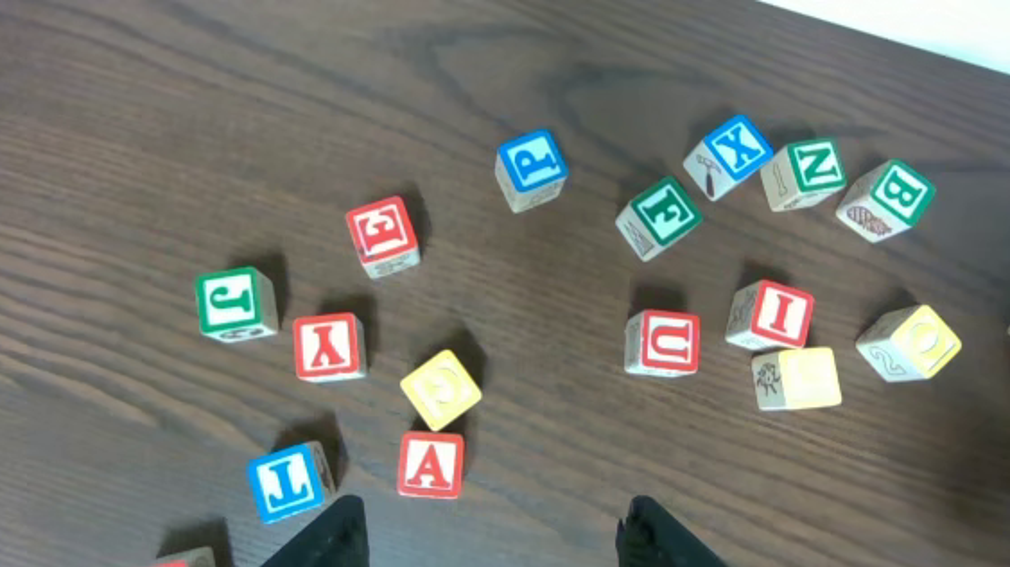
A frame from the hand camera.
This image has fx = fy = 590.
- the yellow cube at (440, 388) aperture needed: 30 mm.
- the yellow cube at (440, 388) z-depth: 286 mm.
